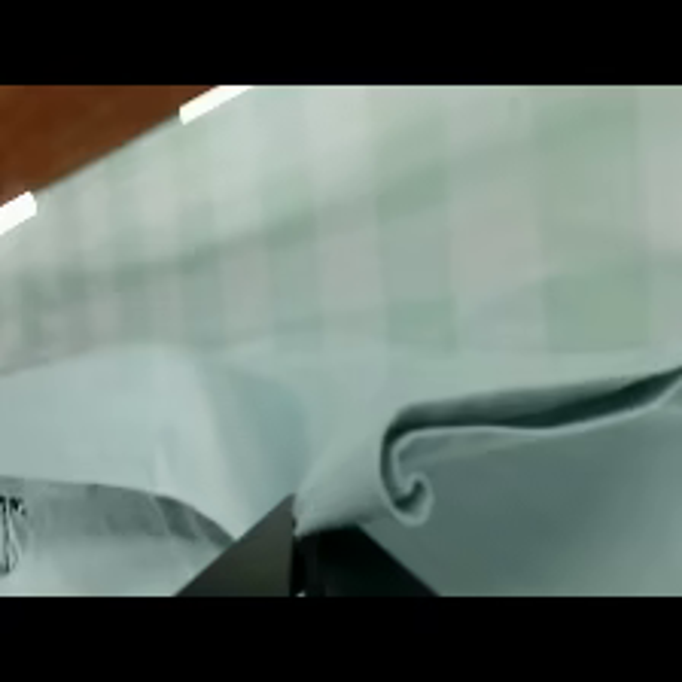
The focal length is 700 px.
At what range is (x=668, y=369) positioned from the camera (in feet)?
0.832

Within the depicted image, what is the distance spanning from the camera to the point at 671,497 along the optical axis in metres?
0.262

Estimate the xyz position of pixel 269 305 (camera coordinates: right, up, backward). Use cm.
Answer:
(-1.5, 4.2, -40.1)

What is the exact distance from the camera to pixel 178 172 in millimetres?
450

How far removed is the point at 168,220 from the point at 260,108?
10.5 cm

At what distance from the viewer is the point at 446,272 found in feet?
1.037

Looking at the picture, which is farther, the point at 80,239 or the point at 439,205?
the point at 80,239

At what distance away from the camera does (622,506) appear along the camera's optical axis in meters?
0.273

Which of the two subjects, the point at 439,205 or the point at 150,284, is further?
the point at 150,284

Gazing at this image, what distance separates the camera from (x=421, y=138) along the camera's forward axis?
320 millimetres

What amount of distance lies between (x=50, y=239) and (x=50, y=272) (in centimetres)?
2.7

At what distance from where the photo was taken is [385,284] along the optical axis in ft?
1.114

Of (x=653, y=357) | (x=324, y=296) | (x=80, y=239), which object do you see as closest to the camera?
(x=653, y=357)

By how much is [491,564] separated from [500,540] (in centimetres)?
1.3

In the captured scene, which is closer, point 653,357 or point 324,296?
point 653,357

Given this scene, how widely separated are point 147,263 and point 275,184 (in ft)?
0.439

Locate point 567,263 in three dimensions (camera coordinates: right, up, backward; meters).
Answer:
(0.107, 0.046, -0.276)

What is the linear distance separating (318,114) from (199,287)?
0.136 metres

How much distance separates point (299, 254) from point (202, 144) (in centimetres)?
10.9

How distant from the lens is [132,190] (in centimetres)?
48.8

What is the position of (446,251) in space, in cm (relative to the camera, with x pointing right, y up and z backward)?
(6.7, 5.8, -31.4)

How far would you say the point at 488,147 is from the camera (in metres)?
0.297

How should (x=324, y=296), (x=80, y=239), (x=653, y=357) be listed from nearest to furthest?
(x=653, y=357) → (x=324, y=296) → (x=80, y=239)
